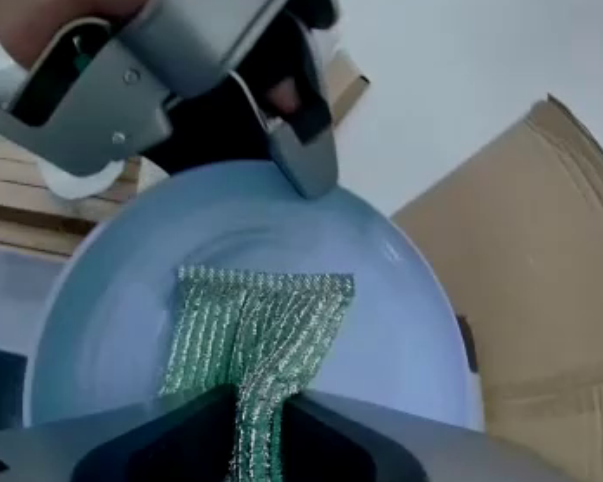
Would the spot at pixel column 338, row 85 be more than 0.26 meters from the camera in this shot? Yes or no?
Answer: Yes.
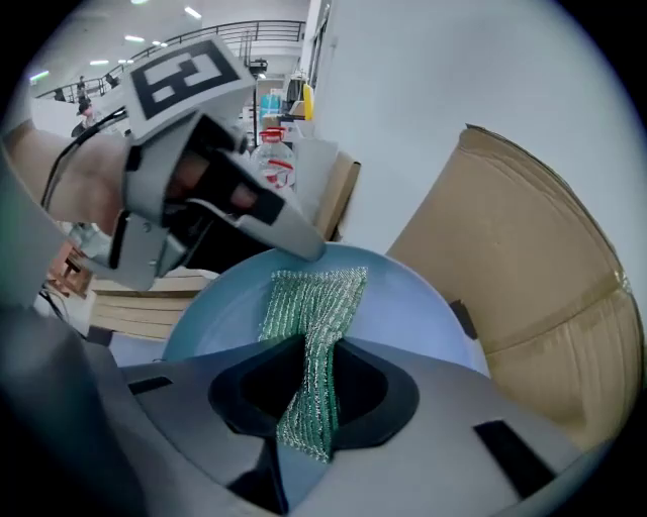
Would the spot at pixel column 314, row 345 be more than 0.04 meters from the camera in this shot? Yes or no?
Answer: Yes.
